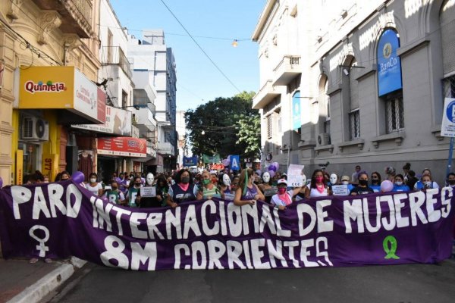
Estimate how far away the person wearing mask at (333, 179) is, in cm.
1009.4
